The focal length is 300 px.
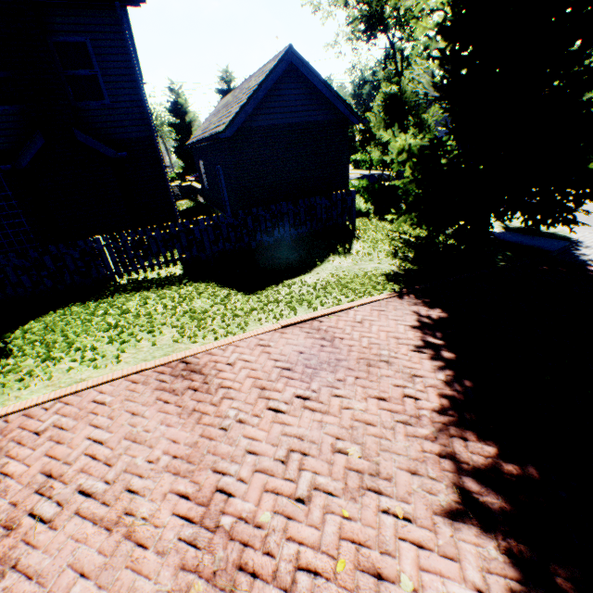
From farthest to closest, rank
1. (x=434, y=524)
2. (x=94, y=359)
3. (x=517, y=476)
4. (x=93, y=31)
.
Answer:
(x=93, y=31) → (x=94, y=359) → (x=517, y=476) → (x=434, y=524)

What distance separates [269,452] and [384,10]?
46235 mm

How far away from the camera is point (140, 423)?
3.98 meters

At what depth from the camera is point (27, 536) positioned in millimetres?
2848

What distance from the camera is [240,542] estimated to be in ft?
8.81

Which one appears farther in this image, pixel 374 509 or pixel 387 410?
pixel 387 410

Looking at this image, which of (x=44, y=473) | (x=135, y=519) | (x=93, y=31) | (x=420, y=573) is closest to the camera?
(x=420, y=573)

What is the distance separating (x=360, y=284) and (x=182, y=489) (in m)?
6.18

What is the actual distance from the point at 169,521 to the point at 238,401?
5.12ft

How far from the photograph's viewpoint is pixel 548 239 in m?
11.2

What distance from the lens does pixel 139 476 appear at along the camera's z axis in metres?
3.31

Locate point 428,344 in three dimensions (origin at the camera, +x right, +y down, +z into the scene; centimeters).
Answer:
(238, 86, 534)

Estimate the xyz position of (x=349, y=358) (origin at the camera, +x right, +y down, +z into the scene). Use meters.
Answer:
(0.90, 1.05, 5.03)

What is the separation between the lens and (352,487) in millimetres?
3061

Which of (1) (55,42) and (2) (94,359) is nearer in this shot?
(2) (94,359)

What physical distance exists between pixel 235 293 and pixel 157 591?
19.1 feet

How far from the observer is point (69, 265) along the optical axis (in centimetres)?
770

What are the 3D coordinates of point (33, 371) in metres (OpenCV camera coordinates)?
(-4.49, 1.28, 5.07)

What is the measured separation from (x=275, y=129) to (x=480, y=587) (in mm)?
12736

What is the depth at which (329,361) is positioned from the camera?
4.95 metres

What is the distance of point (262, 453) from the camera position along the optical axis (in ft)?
11.4

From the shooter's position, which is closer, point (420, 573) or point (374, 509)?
point (420, 573)

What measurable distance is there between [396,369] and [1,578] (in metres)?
4.85
